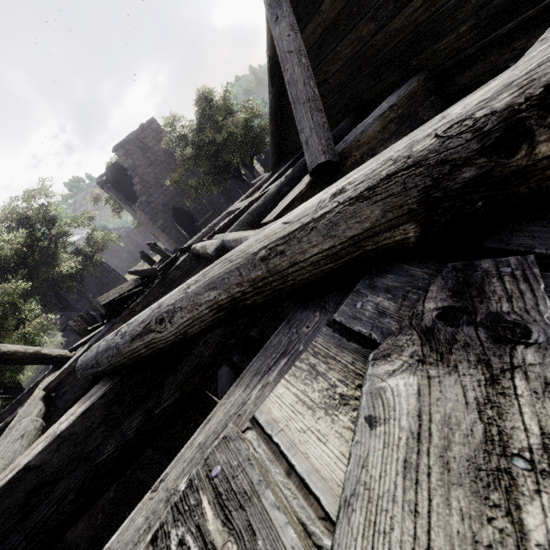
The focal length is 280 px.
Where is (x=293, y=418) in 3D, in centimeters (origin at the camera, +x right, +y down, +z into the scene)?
(6, 51, 97)

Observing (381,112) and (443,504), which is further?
(381,112)

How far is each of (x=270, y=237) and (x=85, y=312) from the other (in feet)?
26.9

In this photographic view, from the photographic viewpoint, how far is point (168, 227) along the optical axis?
22172 millimetres

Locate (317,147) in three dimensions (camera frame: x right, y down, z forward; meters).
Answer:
(0.59, -1.78, 3.83)

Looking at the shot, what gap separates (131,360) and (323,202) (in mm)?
2396

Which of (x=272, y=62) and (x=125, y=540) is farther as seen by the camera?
(x=272, y=62)

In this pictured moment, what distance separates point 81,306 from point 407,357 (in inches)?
930

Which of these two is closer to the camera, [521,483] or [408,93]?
[521,483]

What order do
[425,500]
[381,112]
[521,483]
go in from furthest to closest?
1. [381,112]
2. [425,500]
3. [521,483]

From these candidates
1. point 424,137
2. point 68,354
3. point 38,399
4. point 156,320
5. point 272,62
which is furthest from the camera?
point 68,354

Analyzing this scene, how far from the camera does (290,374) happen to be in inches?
43.8

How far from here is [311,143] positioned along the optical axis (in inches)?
153

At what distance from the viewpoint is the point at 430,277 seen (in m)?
1.05

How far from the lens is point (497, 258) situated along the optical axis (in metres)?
0.93

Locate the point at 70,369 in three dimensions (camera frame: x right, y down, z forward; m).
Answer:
(-4.58, 2.12, 6.15)

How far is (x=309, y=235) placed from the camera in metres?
1.24

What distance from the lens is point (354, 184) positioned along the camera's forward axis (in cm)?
114

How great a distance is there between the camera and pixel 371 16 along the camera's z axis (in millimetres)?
4844

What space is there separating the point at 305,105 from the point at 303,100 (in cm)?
10

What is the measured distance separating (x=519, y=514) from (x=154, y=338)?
2207 mm

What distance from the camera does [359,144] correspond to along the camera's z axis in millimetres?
4246

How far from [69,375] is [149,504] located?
6.62 meters
